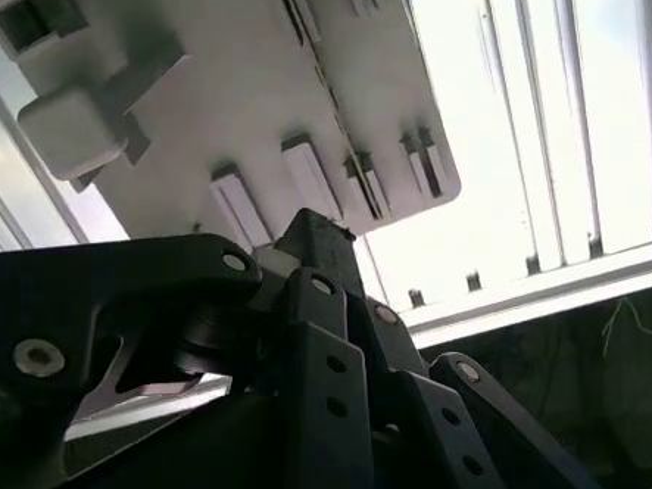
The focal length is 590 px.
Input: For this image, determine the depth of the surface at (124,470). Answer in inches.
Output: The surface at (124,470) sits about 2.6 in away.
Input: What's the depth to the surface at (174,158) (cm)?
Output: About 34.8 cm.
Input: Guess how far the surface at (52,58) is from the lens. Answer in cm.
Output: 31.8 cm.
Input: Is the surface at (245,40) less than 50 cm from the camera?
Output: Yes.
